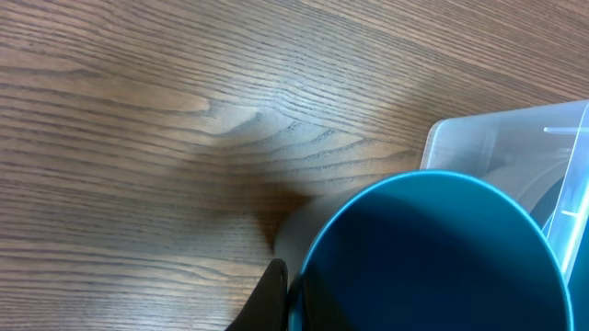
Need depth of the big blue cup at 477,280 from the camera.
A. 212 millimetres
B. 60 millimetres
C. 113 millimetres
C. 113 millimetres

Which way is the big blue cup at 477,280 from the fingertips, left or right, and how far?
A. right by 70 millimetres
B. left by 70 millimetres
A. right by 70 millimetres

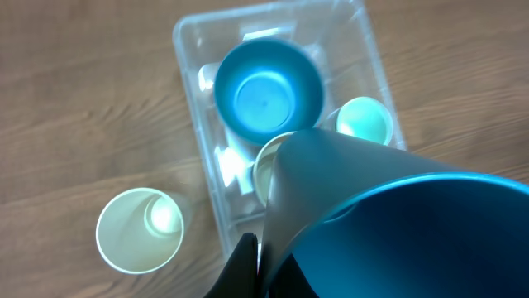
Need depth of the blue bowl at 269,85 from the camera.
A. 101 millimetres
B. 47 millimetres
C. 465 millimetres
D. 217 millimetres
C. 465 millimetres

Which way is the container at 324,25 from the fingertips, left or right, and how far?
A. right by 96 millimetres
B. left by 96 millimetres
A. right by 96 millimetres

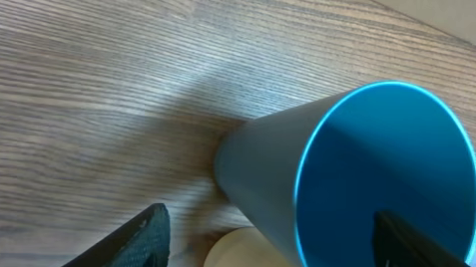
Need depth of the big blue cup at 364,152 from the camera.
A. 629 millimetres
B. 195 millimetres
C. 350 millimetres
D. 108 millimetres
B. 195 millimetres

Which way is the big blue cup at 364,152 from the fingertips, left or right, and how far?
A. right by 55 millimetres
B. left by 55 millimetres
A. right by 55 millimetres

